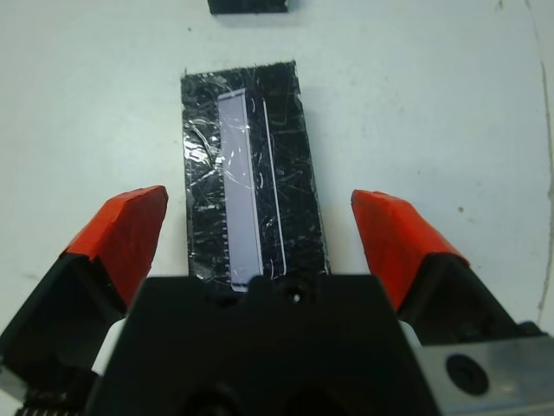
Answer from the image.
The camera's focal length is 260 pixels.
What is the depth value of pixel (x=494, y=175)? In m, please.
Roughly 0.139 meters.
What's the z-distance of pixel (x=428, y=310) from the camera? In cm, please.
Roughly 7.4 centimeters.
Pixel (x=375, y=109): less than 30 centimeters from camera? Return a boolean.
True
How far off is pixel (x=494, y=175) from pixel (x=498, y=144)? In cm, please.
Roughly 2.0 centimeters.
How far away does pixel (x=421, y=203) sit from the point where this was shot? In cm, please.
Roughly 13.4 centimeters.
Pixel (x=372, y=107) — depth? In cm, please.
Roughly 14.6 centimeters.
